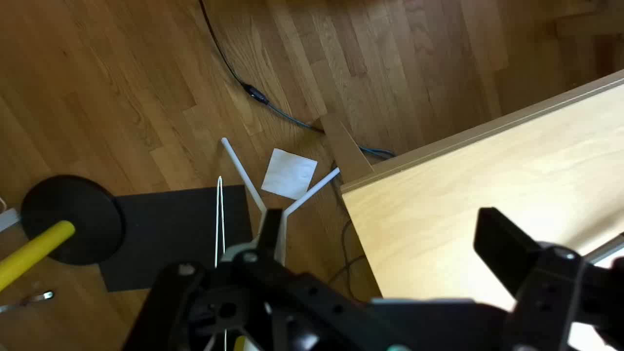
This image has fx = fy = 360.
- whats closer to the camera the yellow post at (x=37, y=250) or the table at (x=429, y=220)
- The table is nearer.
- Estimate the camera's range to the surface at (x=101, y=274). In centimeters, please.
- That's 141.9 centimeters.
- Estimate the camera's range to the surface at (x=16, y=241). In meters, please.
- It's roughly 1.364 meters from the lens.
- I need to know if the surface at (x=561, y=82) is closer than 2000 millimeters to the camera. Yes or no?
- yes
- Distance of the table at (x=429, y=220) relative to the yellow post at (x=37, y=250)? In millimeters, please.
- I'd say 1217 millimeters.
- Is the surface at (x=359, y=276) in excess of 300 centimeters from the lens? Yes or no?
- no
